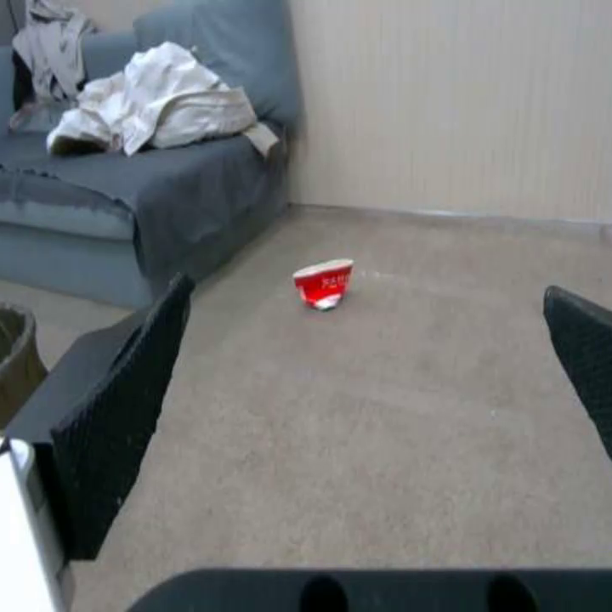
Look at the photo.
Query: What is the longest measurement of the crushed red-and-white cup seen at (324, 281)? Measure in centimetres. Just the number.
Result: 13.2
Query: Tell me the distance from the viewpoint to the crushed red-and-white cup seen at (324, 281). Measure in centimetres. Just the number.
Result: 108.3
